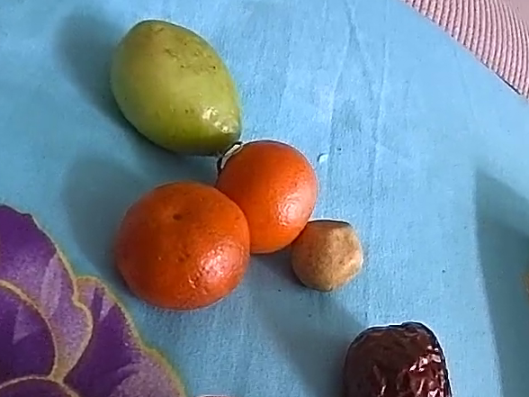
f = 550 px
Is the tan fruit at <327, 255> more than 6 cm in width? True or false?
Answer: False.
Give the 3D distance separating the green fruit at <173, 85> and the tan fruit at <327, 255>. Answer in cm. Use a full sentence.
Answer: In the real scene, the green fruit at <173, 85> and the tan fruit at <327, 255> are separated by 7.2 cm, point to point.
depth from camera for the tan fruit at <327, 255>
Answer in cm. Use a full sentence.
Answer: From the viewpoint of this photo, the tan fruit at <327, 255> is 16.9 cm away.
